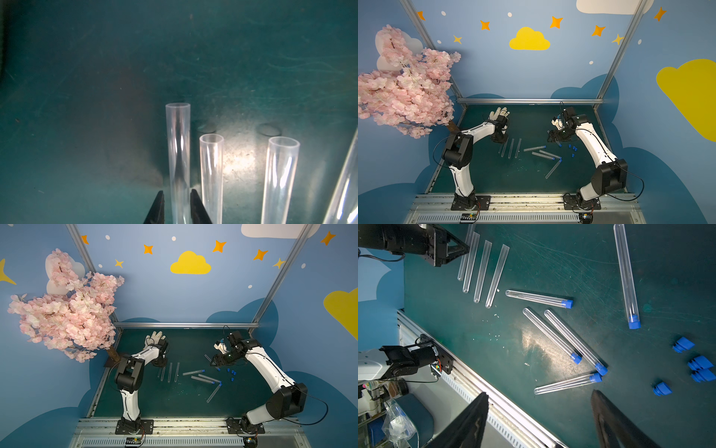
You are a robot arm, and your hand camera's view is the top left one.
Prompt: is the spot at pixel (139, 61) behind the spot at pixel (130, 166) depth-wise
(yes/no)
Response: No

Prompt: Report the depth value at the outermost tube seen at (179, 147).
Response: 3.5 inches

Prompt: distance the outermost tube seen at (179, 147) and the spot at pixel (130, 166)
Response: 1.7 inches

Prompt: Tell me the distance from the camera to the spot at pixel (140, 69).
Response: 3.1 inches

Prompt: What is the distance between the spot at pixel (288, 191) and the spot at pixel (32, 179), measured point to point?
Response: 8.5 inches

